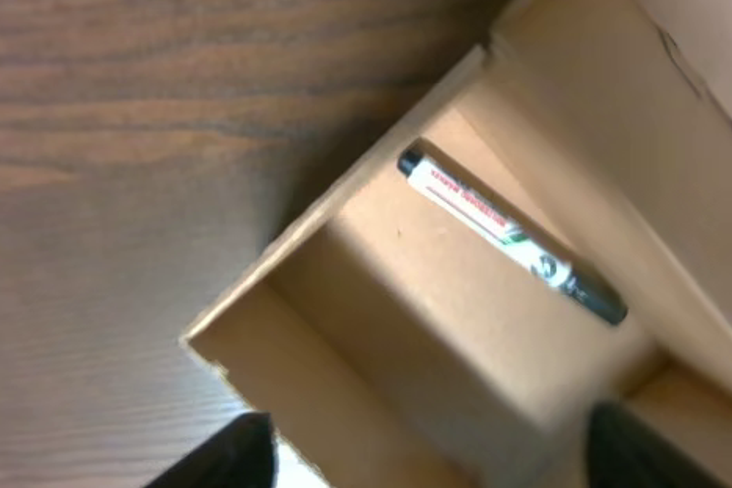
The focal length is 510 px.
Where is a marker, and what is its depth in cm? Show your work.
Position in the image: (458, 200)
Edges: (401, 157), (623, 319)
Size in pixels = √((623 − 401)² + (319 − 157)²) = 275 px
Physical size ≈ 14.4 cm
Depth = focal length × physical size / size in pixels = 510 × 14.4 / 275 = 26.7 cm
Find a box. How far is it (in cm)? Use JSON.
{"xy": [427, 367], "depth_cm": 27.7}
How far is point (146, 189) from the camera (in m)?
0.257
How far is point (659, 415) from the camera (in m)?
0.258
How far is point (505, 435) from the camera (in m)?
0.285
